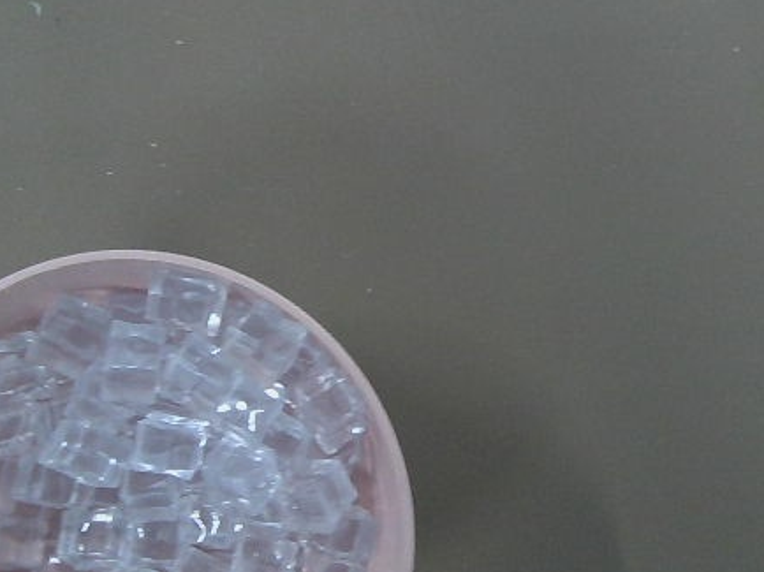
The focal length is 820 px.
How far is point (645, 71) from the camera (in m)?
0.38
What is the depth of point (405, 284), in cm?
38.2
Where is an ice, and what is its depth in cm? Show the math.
Position in the image: (169, 439)
Edge pixels: (136, 438), (201, 450)
Apparent size = √((201 - 136)² + (450 - 438)²) = 66 px
Actual size ≈ 2.6 cm
Depth = focal length × actual size / apparent size = 820 × 2.6 / 66 = 32.3 cm
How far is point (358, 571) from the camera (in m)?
0.34
